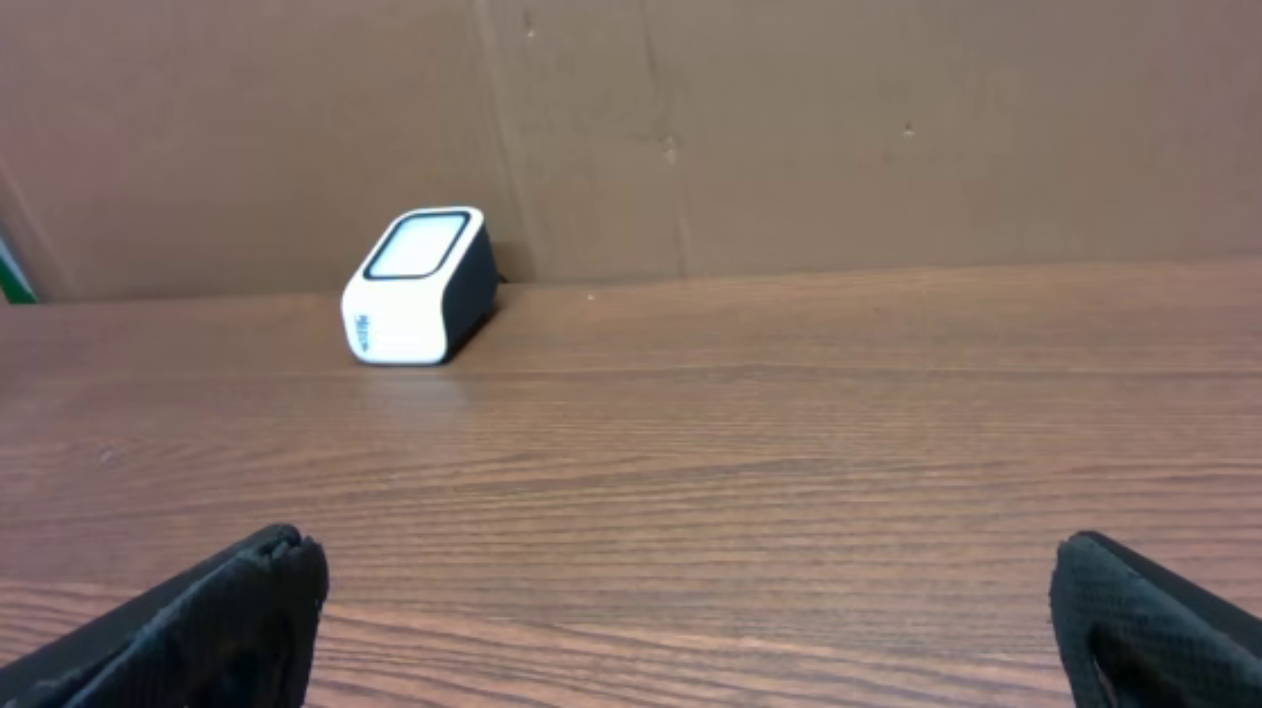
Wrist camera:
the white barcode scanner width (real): 11.5 centimeters
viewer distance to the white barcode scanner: 55.4 centimeters
